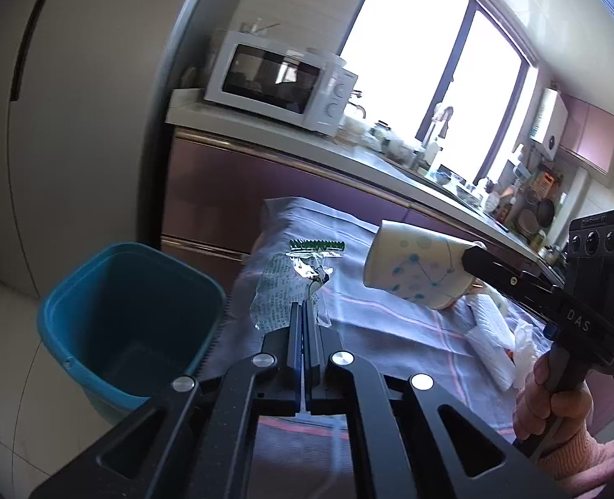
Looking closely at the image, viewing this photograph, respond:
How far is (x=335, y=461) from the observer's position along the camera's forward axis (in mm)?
132

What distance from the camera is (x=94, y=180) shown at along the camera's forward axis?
42.9 cm

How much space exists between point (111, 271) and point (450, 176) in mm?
1653

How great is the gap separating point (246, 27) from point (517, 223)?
7.820 feet

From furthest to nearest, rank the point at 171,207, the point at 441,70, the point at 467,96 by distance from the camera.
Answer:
1. the point at 467,96
2. the point at 441,70
3. the point at 171,207

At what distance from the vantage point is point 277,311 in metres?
0.13

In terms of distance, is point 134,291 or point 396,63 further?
point 396,63

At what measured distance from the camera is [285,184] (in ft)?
2.11

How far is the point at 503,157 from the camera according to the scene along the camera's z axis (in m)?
1.43

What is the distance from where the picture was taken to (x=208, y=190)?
613mm

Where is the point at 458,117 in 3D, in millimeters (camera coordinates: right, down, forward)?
(1010, -863, 1309)

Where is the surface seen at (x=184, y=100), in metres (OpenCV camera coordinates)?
(-0.329, -0.402, 0.548)

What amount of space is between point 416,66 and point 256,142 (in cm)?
119.6

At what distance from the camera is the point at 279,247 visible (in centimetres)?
31.8

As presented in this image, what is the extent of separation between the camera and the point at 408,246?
0.16 m

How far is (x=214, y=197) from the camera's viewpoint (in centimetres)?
62.7

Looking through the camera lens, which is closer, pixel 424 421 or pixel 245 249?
pixel 424 421

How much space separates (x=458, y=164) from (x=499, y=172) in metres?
0.37

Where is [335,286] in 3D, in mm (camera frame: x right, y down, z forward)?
(34, 43, 298)

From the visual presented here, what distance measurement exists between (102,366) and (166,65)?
1.968 ft

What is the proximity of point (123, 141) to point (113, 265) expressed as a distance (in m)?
0.31

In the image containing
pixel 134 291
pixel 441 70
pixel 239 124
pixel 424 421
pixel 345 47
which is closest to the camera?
pixel 424 421

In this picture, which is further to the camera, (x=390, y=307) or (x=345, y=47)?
(x=345, y=47)
